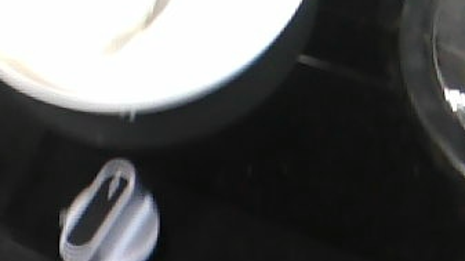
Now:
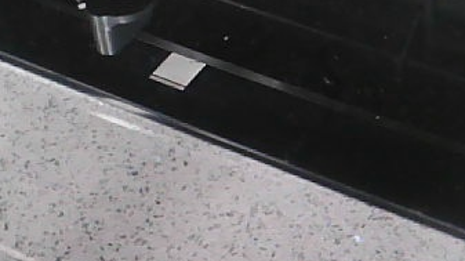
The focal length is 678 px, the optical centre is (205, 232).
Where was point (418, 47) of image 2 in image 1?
out of view
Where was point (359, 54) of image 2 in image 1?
out of view
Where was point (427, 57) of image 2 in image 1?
out of view
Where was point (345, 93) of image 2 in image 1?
out of view
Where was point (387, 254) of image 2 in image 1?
out of view
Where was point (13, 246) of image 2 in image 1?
out of view
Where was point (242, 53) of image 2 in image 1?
out of view
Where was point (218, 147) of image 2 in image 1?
out of view
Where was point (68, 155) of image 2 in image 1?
out of view
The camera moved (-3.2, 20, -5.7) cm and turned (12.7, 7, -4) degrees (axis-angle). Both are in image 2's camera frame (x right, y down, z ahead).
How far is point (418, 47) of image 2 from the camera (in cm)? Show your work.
In image 1: out of view, so can't triangulate
Depth ≈ 32.9 cm
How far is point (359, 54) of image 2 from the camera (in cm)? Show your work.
In image 1: out of view, so can't triangulate
Depth ≈ 32.6 cm
